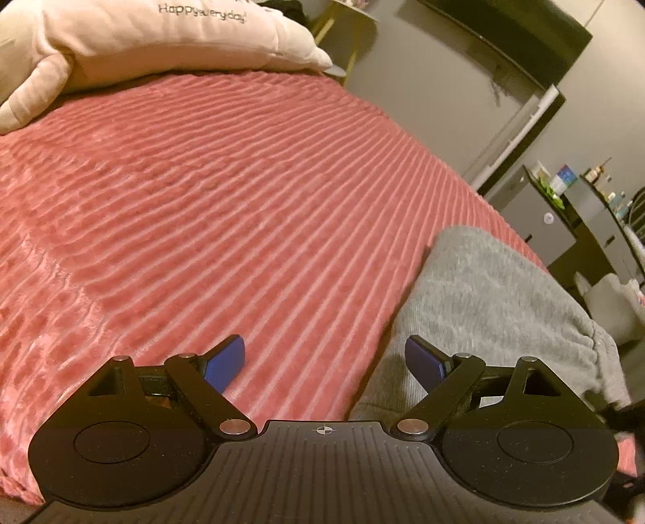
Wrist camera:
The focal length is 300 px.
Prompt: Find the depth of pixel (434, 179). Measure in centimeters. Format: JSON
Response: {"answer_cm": 43.0}

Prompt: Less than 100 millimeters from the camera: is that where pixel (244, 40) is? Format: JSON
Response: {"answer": false}

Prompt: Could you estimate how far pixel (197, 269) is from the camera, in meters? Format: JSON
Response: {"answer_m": 0.168}

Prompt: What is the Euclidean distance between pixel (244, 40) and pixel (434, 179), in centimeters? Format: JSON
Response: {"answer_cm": 34.5}

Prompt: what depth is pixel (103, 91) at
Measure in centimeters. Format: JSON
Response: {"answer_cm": 22.1}

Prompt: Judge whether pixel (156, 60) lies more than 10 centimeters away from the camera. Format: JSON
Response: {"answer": true}

